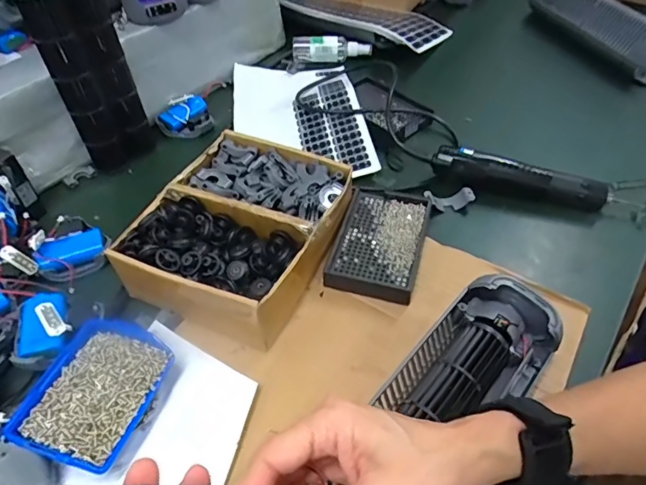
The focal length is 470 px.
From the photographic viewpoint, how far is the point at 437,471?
0.762ft

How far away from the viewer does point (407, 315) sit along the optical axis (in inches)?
17.94

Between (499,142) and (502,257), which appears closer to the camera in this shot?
(502,257)

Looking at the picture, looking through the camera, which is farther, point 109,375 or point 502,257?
point 502,257

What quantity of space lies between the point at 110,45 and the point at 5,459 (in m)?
0.429

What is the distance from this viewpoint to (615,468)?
0.292 meters

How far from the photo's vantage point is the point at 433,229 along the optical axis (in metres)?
0.519

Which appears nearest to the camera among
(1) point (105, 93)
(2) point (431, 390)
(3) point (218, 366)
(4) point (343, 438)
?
(4) point (343, 438)

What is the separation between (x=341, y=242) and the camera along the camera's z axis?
498 mm

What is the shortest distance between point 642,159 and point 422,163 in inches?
22.92

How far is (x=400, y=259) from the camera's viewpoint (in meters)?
0.479

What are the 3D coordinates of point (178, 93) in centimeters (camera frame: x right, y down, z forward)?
(-21.5, -22.2, 69.7)

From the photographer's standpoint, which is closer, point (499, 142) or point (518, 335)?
point (518, 335)

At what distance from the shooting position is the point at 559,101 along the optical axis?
0.860 m

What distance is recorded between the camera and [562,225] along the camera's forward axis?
54.1 centimetres

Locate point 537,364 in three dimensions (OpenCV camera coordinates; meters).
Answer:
(0.168, 0.095, 0.368)

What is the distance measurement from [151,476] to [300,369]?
7.72 inches

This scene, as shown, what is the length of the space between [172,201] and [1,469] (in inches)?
10.30

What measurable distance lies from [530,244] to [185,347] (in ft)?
1.223

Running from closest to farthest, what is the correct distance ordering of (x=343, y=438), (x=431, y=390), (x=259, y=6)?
(x=343, y=438) < (x=431, y=390) < (x=259, y=6)

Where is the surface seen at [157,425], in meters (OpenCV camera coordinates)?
(-0.137, 0.152, 0.388)

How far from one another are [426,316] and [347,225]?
0.132m

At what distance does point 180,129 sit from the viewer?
0.651 metres
